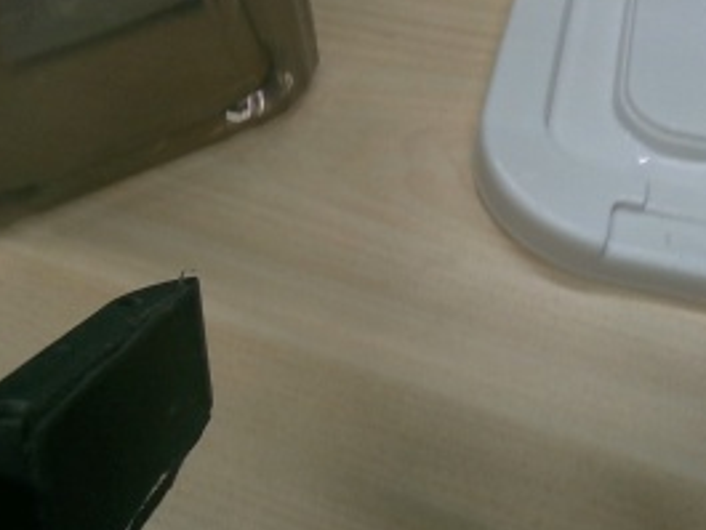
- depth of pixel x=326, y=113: 0.18 metres
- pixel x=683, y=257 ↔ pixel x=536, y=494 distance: 0.06 metres
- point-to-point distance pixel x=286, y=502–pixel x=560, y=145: 0.11 metres
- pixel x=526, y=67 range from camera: 0.16 metres
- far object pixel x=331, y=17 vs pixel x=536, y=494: pixel x=331, y=17
